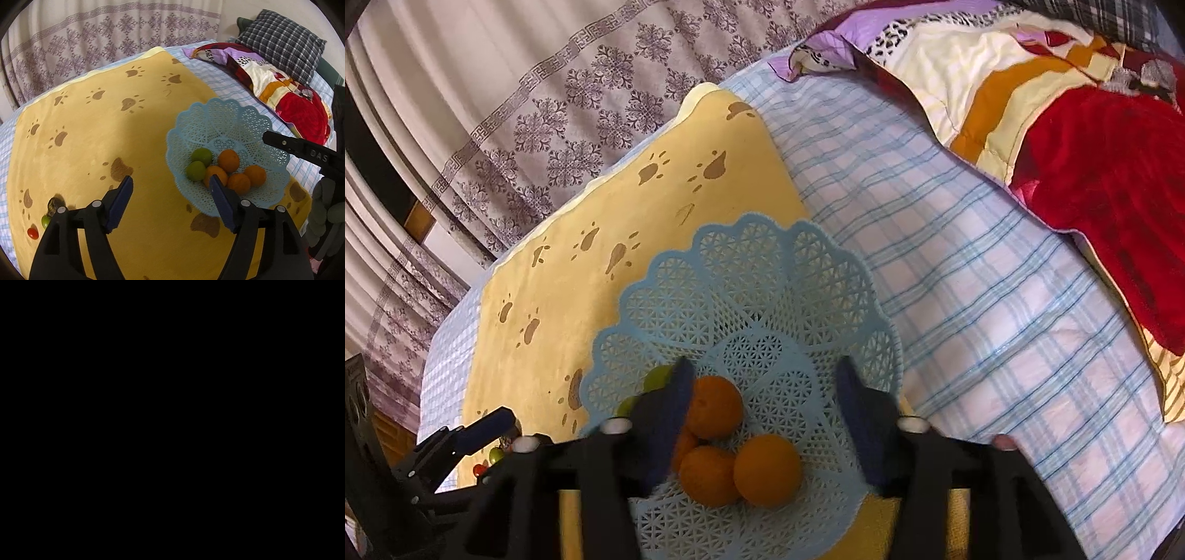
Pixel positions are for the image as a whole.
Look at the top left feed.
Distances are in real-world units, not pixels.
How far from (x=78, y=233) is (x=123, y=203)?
0.541 feet

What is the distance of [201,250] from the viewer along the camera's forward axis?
0.136 m

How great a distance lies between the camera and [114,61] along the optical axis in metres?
0.660

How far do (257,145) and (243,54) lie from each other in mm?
380

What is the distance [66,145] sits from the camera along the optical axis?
0.741 ft

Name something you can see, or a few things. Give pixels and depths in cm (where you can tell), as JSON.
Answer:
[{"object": "blue basket", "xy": [254, 121], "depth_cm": 22.7}, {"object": "tomato", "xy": [32, 234]}]

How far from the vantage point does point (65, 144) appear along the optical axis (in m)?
0.227

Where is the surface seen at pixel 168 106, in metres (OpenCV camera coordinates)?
(-0.007, -0.082, 0.294)

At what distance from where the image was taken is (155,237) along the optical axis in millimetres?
151

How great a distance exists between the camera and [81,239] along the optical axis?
5.23 inches

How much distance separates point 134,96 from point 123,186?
0.271 meters

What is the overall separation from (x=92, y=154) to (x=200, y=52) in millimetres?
518

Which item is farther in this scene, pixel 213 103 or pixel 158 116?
pixel 158 116

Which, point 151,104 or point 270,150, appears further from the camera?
point 151,104

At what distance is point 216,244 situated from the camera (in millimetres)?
139

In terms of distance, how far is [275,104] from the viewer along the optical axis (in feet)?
0.934

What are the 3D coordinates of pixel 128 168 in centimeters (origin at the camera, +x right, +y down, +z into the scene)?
(-7.1, 4.4, 21.1)
